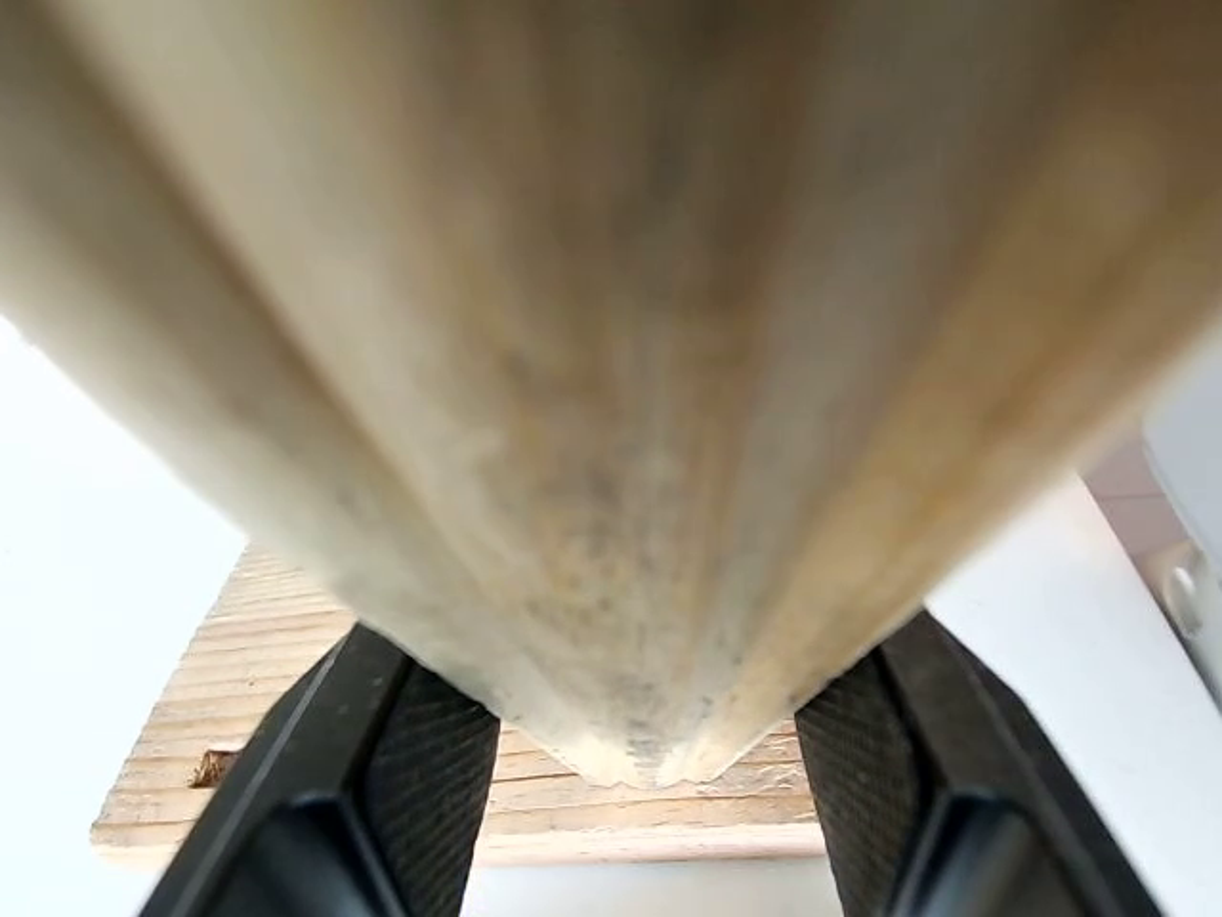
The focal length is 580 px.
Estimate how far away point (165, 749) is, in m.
0.176
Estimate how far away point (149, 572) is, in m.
0.280
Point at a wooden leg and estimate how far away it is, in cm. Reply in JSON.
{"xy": [611, 342], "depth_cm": 4.2}
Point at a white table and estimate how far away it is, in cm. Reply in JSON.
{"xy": [94, 574], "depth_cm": 28.3}
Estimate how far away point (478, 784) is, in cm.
7.7
